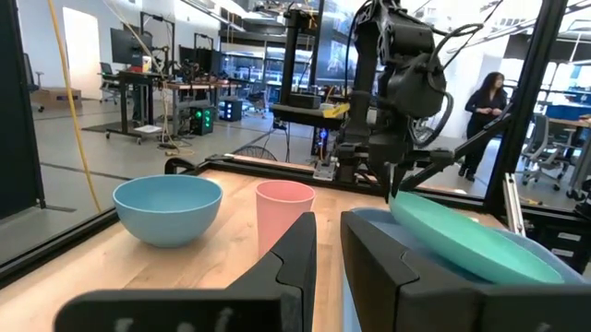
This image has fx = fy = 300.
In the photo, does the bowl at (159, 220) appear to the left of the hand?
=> yes
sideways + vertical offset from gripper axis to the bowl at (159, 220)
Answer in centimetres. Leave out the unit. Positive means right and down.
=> -19.3, 14.1
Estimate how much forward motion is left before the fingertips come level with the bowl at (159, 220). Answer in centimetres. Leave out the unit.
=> 24.6
